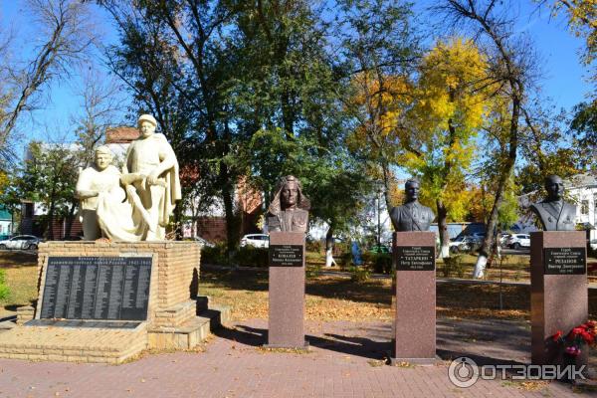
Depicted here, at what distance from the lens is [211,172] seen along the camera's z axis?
63.6 feet

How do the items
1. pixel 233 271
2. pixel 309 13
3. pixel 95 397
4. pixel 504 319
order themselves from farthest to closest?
pixel 233 271, pixel 309 13, pixel 504 319, pixel 95 397

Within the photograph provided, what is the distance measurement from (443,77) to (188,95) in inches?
362

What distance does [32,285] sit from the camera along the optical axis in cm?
1576

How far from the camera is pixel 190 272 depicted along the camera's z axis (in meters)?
9.80

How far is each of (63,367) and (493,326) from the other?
7.90m

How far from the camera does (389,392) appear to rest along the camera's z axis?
19.4 ft

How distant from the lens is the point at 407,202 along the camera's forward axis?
7.77 metres

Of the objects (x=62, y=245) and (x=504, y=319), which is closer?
(x=62, y=245)

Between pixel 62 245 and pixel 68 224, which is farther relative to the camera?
pixel 68 224

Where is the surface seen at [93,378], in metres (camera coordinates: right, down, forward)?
(-2.52, 2.20, 6.33)

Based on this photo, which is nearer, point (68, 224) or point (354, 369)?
point (354, 369)

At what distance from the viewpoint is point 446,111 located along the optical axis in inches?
1042

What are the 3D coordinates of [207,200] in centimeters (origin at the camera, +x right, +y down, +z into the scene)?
(-350, 6, 1984)

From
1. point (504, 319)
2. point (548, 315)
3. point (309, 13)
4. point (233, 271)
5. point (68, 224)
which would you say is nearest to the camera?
point (548, 315)

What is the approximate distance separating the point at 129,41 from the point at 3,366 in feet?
51.6

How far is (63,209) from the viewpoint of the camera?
37.6 m

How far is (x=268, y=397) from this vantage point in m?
5.70

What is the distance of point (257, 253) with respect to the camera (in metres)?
24.0

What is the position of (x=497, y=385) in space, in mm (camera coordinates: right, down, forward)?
(2421, 2264, 6258)

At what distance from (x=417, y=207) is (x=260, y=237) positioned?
3266 centimetres

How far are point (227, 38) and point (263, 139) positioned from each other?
5.29 m

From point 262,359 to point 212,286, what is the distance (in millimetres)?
9464
